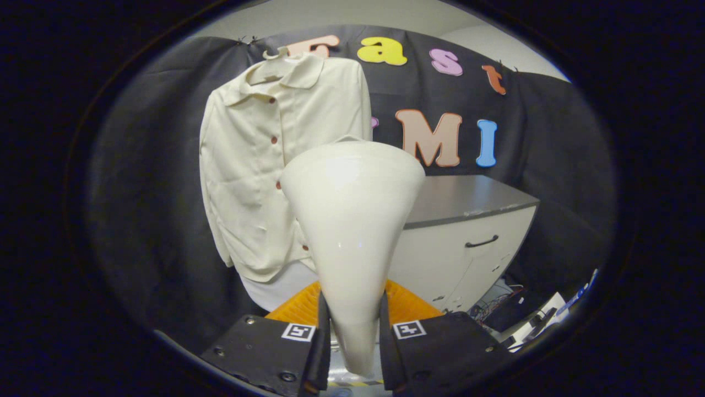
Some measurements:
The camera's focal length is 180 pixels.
Query: Need depth of the surface at (298,277) from the camera. Measure in centimeters. Leave out the unit.
Result: 38.1
Query: Need depth of the surface at (457,283) from the camera. Measure in centimeters. Leave out the unit.
Result: 41.3
Query: Need depth of the surface at (491,214) from the camera. Measure in centimeters. Leave out the unit.
Result: 31.7
Query: Need depth of the surface at (277,146) from the camera. Measure in centimeters. Leave out the unit.
Result: 27.1
Query: Need depth of the surface at (451,274) from the camera. Measure in centimeters. Leave out the unit.
Result: 38.5
Query: Need depth of the surface at (348,96) from the camera. Measure in centimeters. Leave out the unit.
Result: 27.2
Query: Could you tell me how far apart the surface at (451,274) and the surface at (298,277) really are, in centimeters? Leave out the unit.
Result: 39.4
